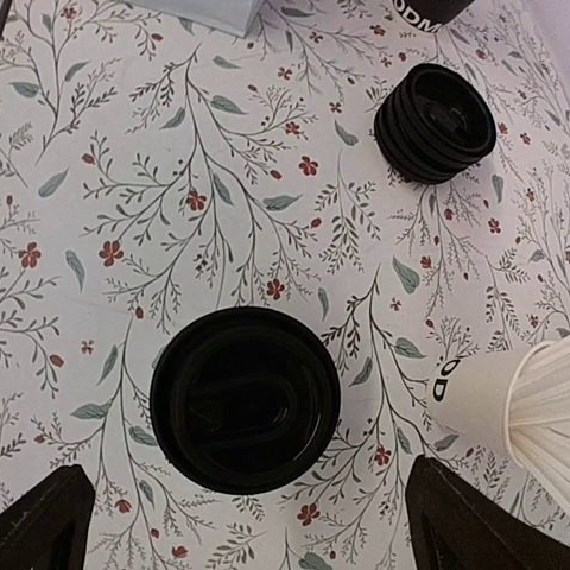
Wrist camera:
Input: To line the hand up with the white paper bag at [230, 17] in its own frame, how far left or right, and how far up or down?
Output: left 0.4 inches; up 6.6 inches
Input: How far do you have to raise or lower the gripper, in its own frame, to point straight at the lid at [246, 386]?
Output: down 0.9 inches
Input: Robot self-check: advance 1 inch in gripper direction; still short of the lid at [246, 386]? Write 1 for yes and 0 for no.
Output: 1
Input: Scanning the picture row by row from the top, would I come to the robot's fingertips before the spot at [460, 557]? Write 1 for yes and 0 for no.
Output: 1
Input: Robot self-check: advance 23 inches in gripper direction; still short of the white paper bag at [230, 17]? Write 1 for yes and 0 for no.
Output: 0
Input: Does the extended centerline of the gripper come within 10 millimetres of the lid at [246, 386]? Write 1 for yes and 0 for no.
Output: 0
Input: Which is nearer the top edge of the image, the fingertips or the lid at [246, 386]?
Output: the lid at [246, 386]
